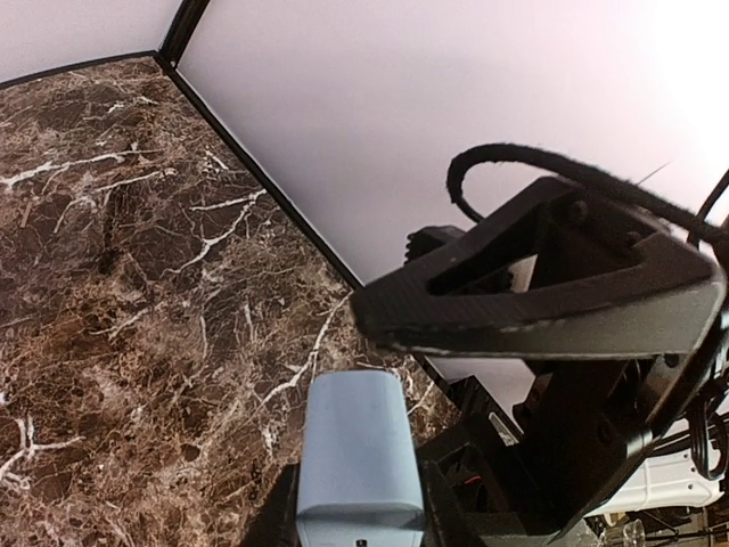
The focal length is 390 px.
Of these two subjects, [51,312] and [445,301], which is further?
[51,312]

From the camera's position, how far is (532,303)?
70 mm

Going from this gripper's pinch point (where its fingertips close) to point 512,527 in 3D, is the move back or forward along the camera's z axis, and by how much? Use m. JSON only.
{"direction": "forward", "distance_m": 0.020}

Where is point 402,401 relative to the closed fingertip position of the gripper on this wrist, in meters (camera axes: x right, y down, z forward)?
(0.010, -0.021, 0.006)

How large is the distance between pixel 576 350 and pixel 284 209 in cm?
47.1

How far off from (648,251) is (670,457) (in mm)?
377

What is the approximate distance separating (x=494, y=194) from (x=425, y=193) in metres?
0.089

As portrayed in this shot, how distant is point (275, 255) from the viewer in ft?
1.491

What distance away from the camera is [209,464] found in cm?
29.3

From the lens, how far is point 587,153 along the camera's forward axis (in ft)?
1.218

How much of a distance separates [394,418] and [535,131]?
40.5cm

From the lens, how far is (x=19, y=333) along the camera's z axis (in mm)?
237

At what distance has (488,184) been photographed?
443 millimetres

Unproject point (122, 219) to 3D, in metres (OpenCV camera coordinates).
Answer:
(-0.235, -0.056, 0.347)

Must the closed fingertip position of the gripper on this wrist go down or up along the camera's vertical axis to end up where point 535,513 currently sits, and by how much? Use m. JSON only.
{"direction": "down", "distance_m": 0.036}

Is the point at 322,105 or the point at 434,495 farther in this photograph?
the point at 322,105

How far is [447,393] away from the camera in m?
0.562

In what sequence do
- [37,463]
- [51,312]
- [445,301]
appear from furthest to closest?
1. [51,312]
2. [37,463]
3. [445,301]

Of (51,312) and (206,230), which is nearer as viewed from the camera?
(51,312)

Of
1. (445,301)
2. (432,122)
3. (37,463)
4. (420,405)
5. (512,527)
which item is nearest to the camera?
(445,301)

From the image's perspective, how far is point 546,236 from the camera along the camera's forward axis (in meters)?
0.100

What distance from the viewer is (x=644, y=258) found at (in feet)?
0.223

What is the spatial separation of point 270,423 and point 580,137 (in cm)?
44.3

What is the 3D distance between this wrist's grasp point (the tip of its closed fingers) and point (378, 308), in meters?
0.051

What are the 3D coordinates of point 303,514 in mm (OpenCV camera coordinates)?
(-10, 49, 69)

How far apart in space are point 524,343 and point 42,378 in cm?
33.4

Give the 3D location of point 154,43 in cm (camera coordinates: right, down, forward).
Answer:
(-32.1, -36.9, 49.4)
